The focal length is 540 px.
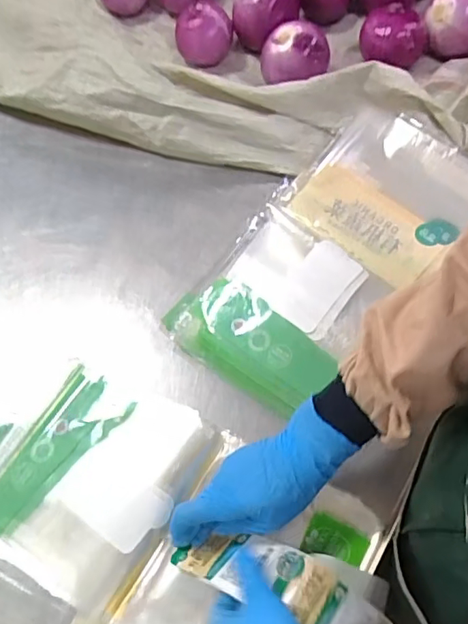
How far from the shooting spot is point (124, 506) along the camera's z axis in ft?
1.69

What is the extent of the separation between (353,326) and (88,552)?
34.6 cm

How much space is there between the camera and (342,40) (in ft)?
2.52

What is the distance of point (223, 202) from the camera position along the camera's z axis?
69.9 centimetres

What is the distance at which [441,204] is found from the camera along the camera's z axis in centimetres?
64.0

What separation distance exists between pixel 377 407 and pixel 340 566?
15.9 cm

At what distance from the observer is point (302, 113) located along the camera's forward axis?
0.69m

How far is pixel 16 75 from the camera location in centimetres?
76.0

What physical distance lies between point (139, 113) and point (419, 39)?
0.36 m

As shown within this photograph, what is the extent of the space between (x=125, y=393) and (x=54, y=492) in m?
0.12

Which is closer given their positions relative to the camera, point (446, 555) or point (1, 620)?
point (446, 555)

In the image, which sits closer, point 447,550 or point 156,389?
point 447,550

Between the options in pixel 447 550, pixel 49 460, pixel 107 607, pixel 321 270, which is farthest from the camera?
pixel 321 270

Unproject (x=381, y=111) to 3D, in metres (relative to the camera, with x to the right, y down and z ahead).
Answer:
(0.181, -0.236, 0.682)

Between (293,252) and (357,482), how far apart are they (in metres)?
0.27

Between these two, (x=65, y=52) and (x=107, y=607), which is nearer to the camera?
(x=107, y=607)

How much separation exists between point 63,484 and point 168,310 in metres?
0.22

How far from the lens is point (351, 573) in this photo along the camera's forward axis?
1.450 feet

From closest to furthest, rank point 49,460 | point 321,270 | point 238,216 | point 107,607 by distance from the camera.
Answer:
point 107,607 < point 49,460 < point 321,270 < point 238,216

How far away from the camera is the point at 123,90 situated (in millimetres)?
703

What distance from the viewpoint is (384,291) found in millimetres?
589

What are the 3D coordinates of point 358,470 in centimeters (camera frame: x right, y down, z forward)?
(12.9, 16.5, 52.8)

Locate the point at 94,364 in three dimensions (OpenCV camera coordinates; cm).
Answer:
(-14.7, 6.1, 59.8)
